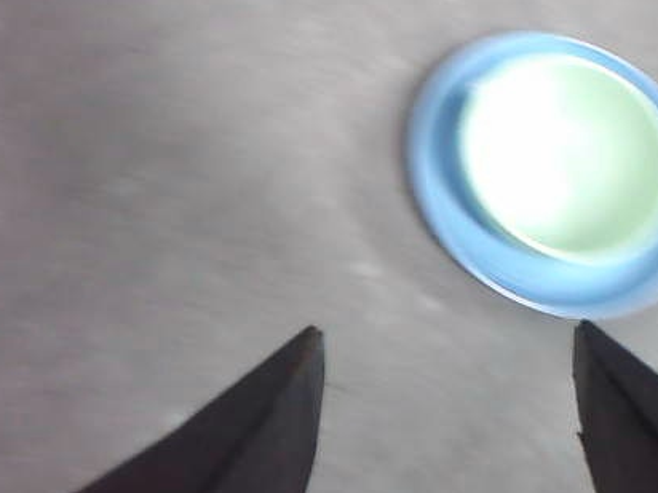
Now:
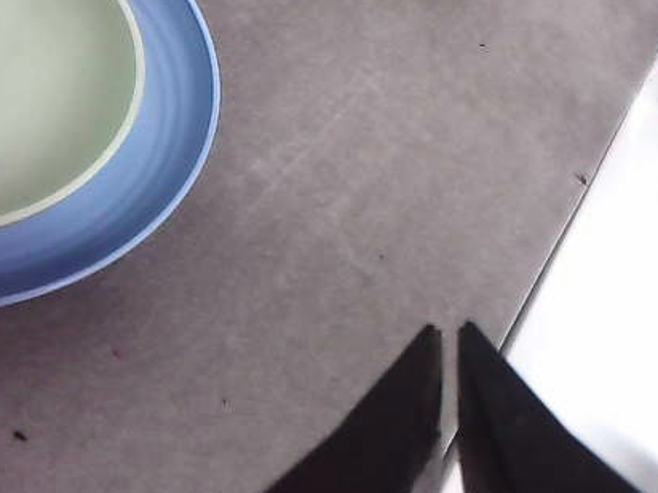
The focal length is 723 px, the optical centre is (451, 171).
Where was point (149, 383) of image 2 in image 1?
out of view
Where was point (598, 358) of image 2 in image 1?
out of view
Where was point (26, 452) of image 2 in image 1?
out of view
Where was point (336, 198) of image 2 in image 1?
hidden
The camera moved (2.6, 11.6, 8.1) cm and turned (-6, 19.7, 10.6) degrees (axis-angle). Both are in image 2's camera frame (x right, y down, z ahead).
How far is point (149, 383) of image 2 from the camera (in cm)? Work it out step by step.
Match in image 1: out of view, so can't triangulate
Depth by eye ≈ 29.8 cm
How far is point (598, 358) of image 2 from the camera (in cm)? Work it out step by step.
Match in image 1: out of view, so can't triangulate
Depth by eye ≈ 41.0 cm
